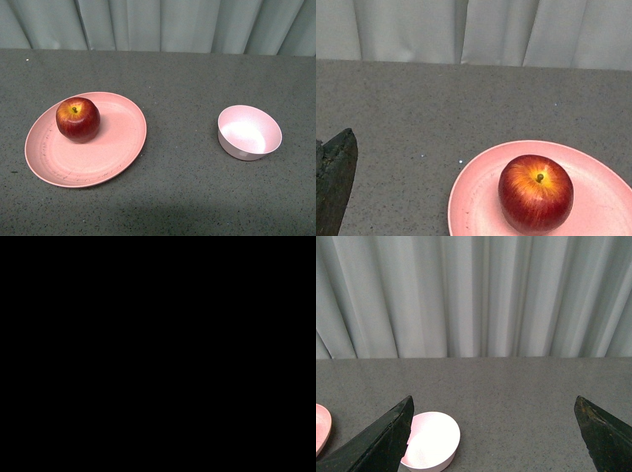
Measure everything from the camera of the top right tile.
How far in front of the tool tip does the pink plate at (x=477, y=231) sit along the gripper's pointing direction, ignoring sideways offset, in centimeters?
about 15.7 cm
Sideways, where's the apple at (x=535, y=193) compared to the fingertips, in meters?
0.063 m to the right
